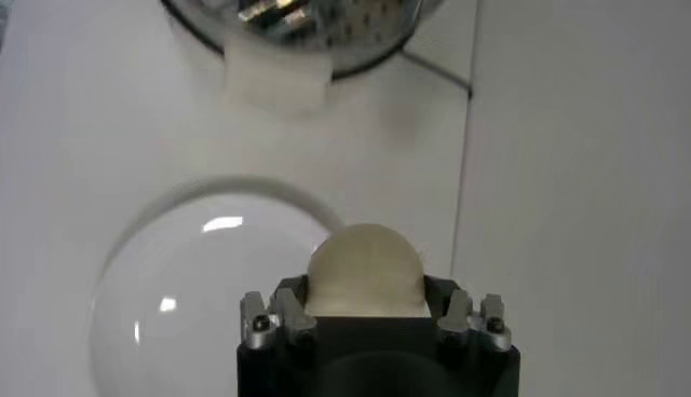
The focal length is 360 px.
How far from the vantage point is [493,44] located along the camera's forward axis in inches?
21.31

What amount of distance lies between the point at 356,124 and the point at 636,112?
0.32 m

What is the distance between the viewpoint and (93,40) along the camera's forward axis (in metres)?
0.42

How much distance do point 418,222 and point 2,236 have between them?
1.635 ft

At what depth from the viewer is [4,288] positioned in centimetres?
38.2

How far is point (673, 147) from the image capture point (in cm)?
28.9

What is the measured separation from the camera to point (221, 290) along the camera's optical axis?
0.44 metres

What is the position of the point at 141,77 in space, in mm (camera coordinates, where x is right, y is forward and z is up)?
(-253, 433, 153)

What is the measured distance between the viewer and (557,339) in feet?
1.22

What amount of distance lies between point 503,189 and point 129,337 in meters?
0.50

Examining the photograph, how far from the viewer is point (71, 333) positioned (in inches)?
15.63

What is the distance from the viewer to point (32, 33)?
1.328ft

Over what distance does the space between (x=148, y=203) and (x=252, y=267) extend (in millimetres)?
145

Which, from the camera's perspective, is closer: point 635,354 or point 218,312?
point 635,354

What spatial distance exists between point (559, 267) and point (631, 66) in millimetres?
206

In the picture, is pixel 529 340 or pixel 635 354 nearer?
pixel 635 354

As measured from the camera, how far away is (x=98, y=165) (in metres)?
0.41

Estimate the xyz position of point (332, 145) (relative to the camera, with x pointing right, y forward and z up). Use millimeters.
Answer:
(-24, 499, 80)

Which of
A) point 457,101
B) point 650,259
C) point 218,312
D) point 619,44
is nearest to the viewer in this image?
point 650,259

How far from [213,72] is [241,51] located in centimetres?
20.6

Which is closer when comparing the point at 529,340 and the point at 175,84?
the point at 529,340

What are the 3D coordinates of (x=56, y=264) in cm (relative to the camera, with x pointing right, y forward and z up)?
(-32.8, 39.7, -6.9)

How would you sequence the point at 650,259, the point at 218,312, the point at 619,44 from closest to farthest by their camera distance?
the point at 650,259 → the point at 619,44 → the point at 218,312
